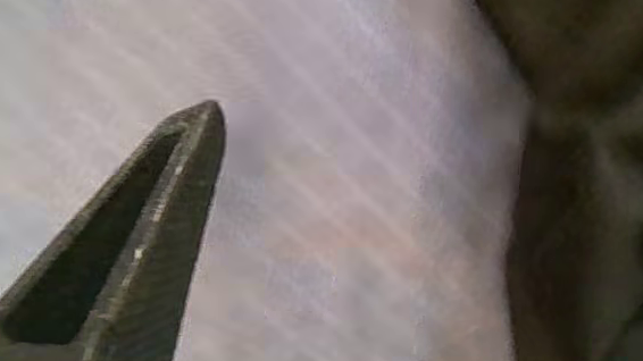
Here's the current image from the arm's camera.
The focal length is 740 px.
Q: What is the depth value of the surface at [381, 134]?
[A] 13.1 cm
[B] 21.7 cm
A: A
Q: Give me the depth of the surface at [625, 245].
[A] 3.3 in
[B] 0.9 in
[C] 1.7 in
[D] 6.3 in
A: A
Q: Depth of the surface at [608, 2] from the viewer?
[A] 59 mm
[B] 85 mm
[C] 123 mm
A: B
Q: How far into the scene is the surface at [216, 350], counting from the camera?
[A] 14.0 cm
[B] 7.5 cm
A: A
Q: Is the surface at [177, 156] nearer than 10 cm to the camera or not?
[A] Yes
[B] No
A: A
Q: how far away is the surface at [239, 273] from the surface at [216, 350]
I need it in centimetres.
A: 1.5 cm
